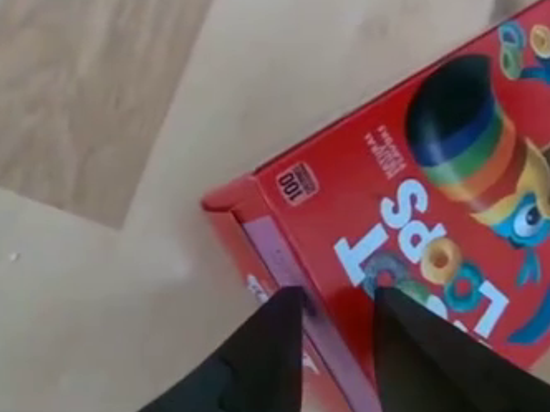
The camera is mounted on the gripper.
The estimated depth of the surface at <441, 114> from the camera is 11.7 centimeters.
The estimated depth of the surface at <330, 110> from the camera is 15.5 centimeters.
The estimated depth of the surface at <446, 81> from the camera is 11.8 centimeters.
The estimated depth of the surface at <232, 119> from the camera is 14.3 centimeters.
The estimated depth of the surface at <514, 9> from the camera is 18.5 centimeters.
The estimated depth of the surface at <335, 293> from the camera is 10.2 centimeters.
